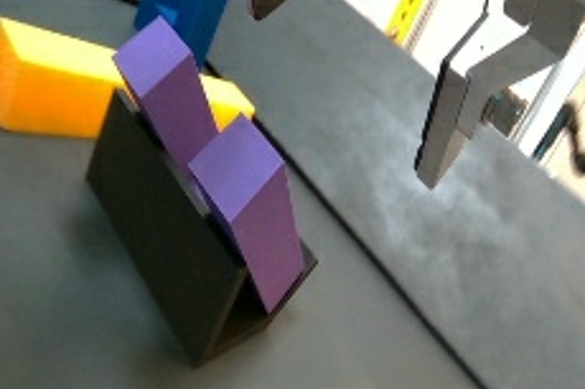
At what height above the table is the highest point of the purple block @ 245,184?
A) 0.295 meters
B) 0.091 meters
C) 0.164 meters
B) 0.091 meters

